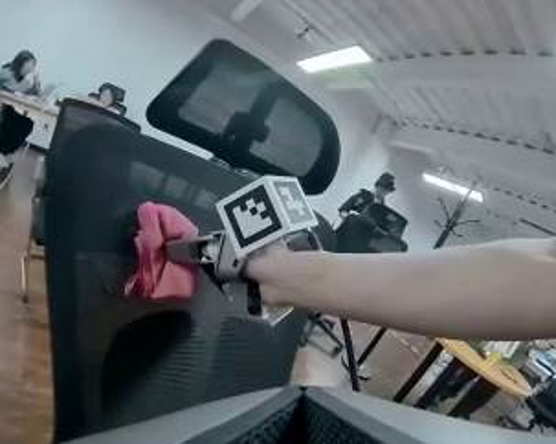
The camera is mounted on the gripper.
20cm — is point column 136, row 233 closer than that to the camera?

No

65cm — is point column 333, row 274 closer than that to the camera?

Yes

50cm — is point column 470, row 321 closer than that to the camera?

Yes

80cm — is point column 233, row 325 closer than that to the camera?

Yes

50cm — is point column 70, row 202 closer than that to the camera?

Yes

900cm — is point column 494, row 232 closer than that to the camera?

Yes

